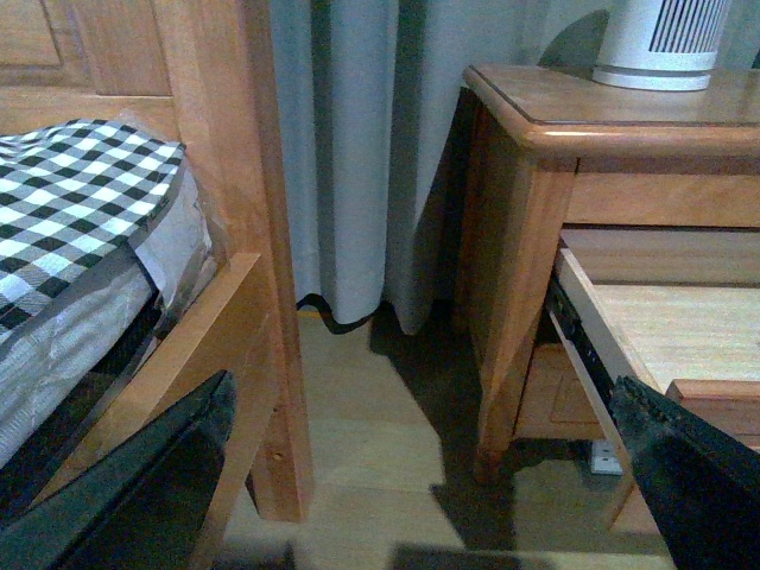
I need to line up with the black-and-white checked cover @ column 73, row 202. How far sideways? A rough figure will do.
Left: 18 centimetres.
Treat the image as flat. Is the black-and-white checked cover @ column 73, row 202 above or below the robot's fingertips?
Above.
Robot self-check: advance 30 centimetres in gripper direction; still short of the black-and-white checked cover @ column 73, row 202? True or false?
False.
